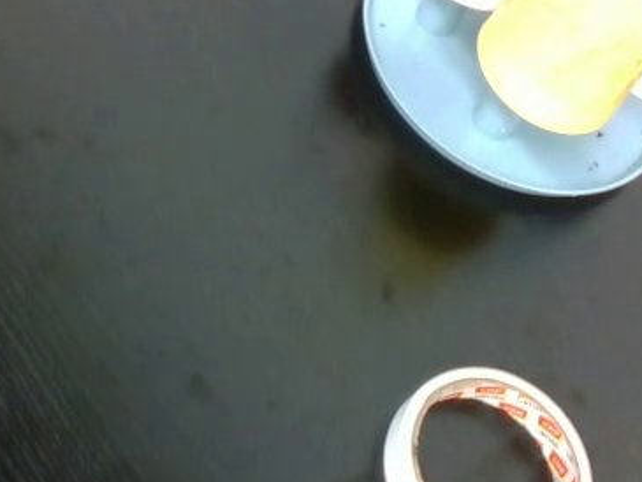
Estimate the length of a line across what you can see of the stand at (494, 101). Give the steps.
True size ≈ 16.5 cm
Edge pixels: (361, 14), (623, 186)
Size in pixels = √((623 − 361)² + (186 − 14)²) = 313 px
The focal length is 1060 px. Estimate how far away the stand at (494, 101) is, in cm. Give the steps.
Depth = focal length × true size / size in pixels = 1060 × 16.5 / 313 = 55.9 cm
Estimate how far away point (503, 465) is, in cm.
48.4
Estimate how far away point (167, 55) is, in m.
0.528
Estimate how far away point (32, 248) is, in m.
0.463
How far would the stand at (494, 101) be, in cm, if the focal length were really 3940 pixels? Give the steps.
Depth = focal length × true size / size in pixels = 3940 × 16.5 / 313 = 207.7 cm
